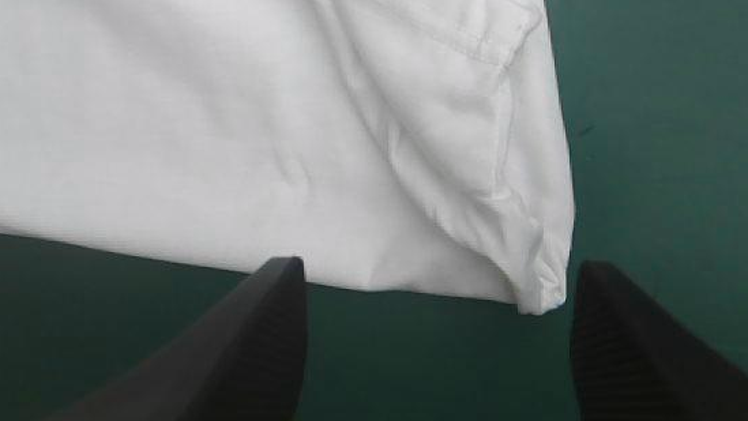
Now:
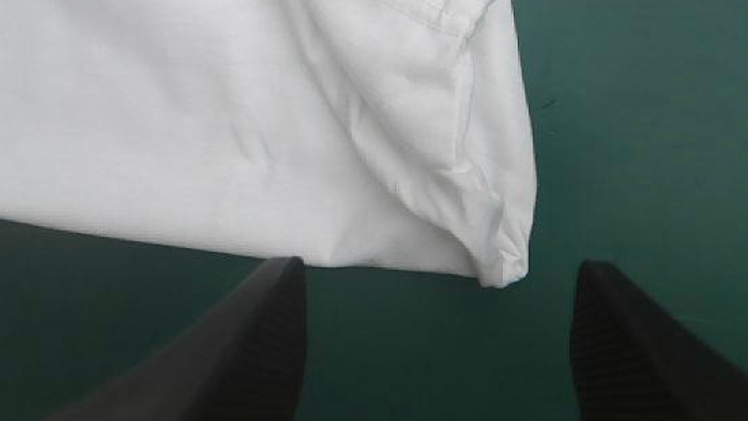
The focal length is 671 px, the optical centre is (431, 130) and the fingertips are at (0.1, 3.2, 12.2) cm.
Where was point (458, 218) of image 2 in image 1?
[497, 244]
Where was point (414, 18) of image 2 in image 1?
[455, 47]
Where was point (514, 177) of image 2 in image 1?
[552, 204]
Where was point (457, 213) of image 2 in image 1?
[496, 239]
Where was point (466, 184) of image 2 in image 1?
[506, 211]
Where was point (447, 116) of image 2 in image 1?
[487, 143]
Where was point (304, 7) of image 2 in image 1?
[346, 36]
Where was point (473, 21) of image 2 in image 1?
[512, 50]
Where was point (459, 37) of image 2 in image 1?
[499, 66]
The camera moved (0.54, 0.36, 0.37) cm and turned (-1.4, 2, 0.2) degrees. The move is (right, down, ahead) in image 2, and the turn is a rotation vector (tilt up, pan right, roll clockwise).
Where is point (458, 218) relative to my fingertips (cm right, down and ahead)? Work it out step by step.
Same point in image 1: (497, 244)
Lens distortion: small
With the camera's turn undone = (497, 244) rotated by (1.4, -2, -0.2) degrees = (474, 227)
Shift in x = 474 - 458 = 16 px
Pixels from centre = 474 - 431 = 43 px
Depth = (focal length × move right - pixels from centre × move ahead) / shift = (671 × 0.54 - 43 × 0.37) / 16 = (362.34 - 15.91) / 16 = 346.43 / 16 = 21.7 cm
Right of the camera = (x - centre x) × depth / focal length = (458 - 431) × 21.7 / 671 = 0.9 cm
Down from the camera = (y - centre y) × depth / focal length = (218 - 130) × 21.7 / 671 = 2.8 cm
From the fingertips = (right, down, depth) - fingertips = (0.9, 2.8, 21.7) - (0.1, 3.2, 12.2) = (0.8, -0.4, 9.5) cm
Between the fingers? no
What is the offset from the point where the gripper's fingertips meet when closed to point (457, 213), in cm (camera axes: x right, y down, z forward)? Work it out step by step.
Same point in image 1: (496, 239)
Lens distortion: small
With the camera's turn undone = (496, 239) rotated by (1.4, -2, -0.2) degrees = (473, 222)
Shift in x = 473 - 457 = 16 px
Pixels from centre = 473 - 431 = 42 px
Depth = (focal length × move right - pixels from centre × move ahead) / shift = (671 × 0.54 - 42 × 0.37) / 16 = (362.34 - 15.54) / 16 = 346.8 / 16 = 21.7 cm
Right of the camera = (x - centre x) × depth / focal length = (457 - 431) × 21.7 / 671 = 0.8 cm
Down from the camera = (y - centre y) × depth / focal length = (213 - 130) × 21.7 / 671 = 2.7 cm
From the fingertips = (right, down, depth) - fingertips = (0.8, 2.7, 21.7) - (0.1, 3.2, 12.2) = (0.7, -0.5, 9.5) cm
Between the fingers? no
